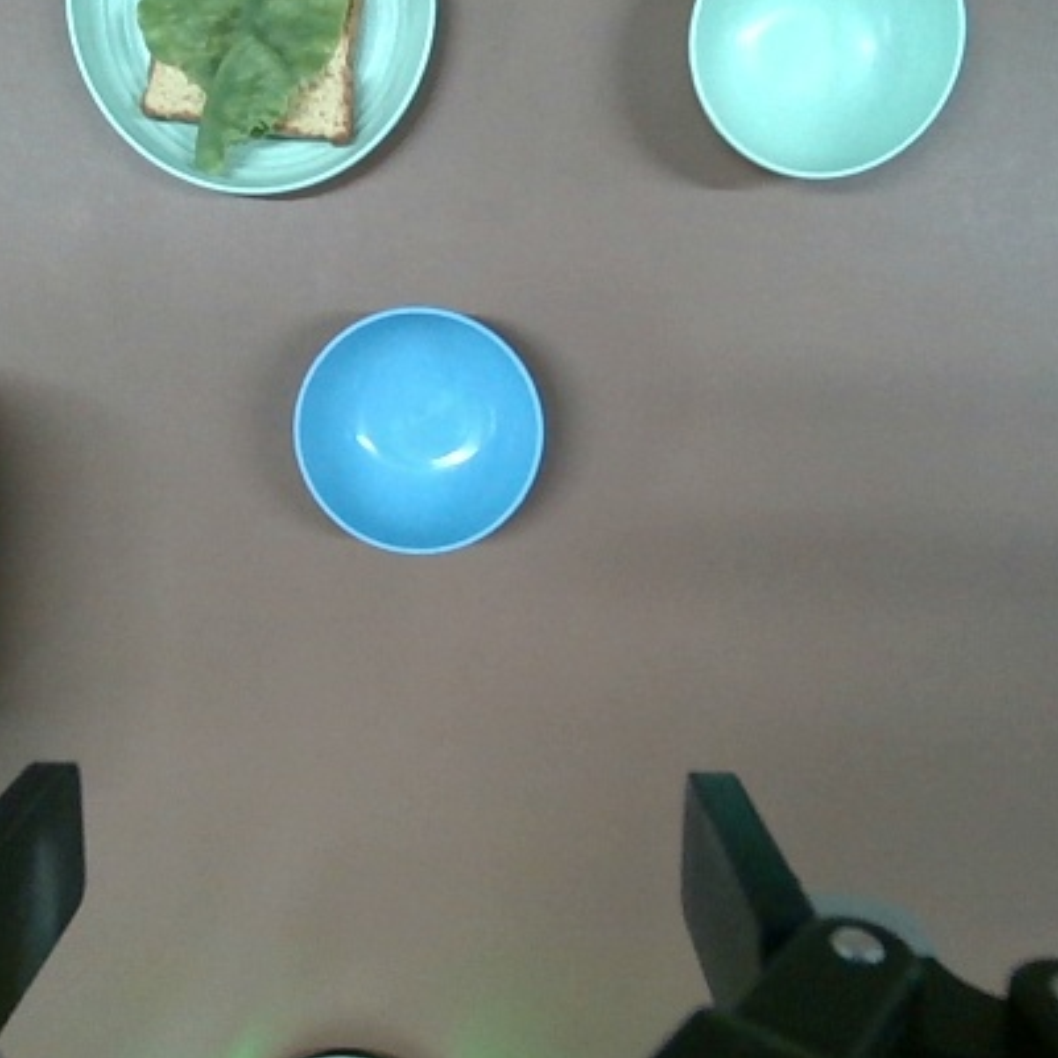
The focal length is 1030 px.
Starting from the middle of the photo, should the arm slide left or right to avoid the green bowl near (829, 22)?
left
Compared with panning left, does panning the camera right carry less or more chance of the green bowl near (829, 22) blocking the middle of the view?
more
